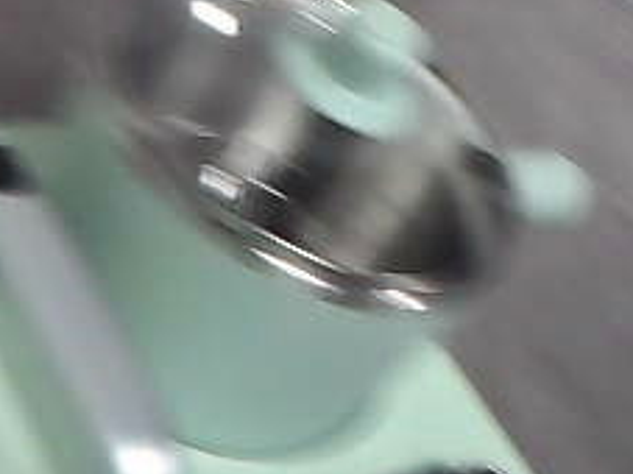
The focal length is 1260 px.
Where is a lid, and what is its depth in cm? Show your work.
Position in the image: (285, 104)
Opposite edges: (126, 31), (512, 232)
Apparent size = sqrt((512 - 126)**2 + (232 - 31)**2) = 435 px
Actual size ~ 14.8 cm
Depth = focal length * actual size / apparent size = 1260 * 14.8 / 435 = 42.9 cm
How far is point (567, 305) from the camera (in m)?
0.699
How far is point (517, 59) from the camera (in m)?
0.874
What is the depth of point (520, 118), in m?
0.818
